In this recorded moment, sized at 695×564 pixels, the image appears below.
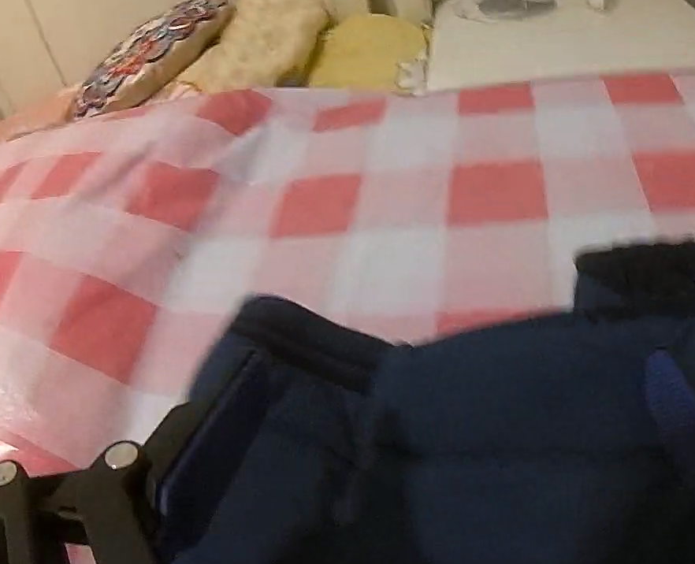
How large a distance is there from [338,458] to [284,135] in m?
0.27

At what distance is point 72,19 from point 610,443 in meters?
1.43

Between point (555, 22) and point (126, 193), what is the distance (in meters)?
0.75

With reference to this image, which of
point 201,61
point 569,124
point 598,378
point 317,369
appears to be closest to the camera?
point 598,378

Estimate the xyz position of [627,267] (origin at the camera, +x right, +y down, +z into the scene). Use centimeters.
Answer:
(11.7, -0.4, 18.0)

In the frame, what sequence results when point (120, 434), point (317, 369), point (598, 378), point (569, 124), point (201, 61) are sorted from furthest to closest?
point (201, 61) → point (569, 124) → point (120, 434) → point (317, 369) → point (598, 378)

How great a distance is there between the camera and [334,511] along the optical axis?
0.536 feet

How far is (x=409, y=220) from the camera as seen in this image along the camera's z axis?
0.28 meters

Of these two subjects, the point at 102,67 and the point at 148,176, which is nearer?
the point at 148,176

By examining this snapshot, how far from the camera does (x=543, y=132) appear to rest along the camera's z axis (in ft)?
0.95

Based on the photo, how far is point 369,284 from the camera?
256 mm

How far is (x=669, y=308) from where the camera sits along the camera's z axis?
16.1 centimetres

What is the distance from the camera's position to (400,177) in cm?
30.4

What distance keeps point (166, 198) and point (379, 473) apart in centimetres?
24.8

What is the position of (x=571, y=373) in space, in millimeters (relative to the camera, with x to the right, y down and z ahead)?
(72, 32, 146)

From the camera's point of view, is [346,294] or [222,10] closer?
[346,294]

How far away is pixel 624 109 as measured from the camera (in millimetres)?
282

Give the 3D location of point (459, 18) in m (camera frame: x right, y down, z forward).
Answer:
(0.196, -0.498, 0.806)

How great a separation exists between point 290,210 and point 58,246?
0.17m

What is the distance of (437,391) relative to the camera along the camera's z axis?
0.543 ft

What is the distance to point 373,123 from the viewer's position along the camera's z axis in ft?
1.16

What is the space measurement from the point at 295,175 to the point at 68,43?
1.21m

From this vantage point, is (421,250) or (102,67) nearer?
(421,250)
